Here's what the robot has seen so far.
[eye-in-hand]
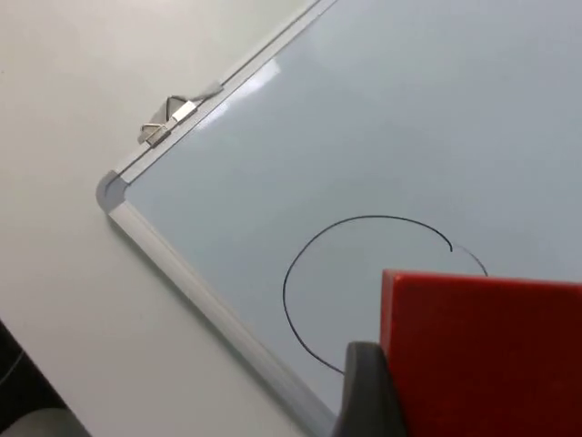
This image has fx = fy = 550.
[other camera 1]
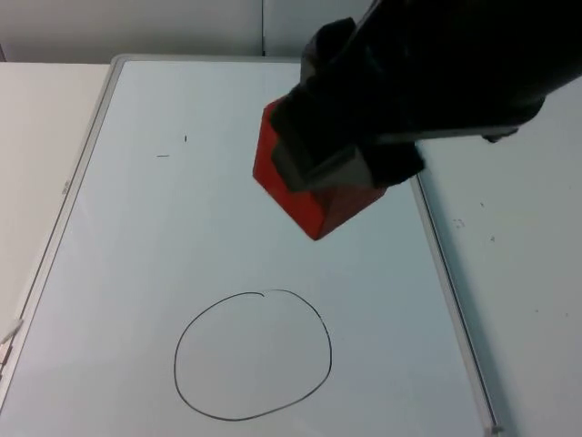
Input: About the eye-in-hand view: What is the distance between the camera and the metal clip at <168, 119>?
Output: 16.4 in
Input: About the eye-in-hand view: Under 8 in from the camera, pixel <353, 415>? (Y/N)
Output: Y
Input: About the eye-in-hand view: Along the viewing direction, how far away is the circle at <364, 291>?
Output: 14.4 in
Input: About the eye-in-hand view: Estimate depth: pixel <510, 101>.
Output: 15.7 in
